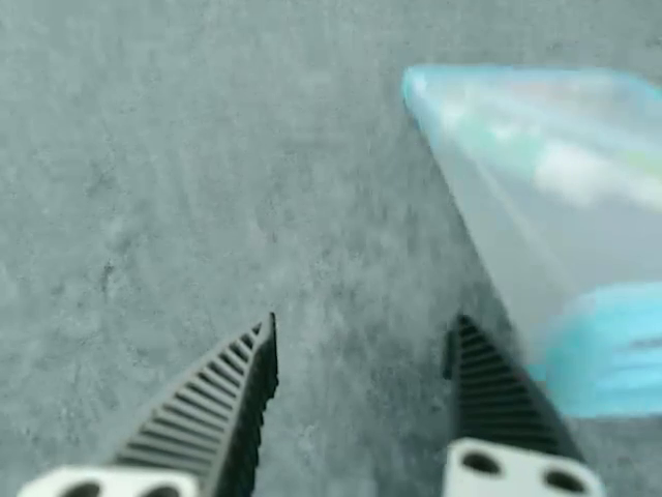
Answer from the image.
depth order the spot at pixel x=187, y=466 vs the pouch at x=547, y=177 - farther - the pouch at x=547, y=177
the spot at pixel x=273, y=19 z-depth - 11.6 inches
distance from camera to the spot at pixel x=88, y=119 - 10.4 inches
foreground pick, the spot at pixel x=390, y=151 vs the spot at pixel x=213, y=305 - the spot at pixel x=213, y=305
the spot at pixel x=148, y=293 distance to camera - 8.4 inches
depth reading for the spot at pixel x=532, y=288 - 7.7 inches
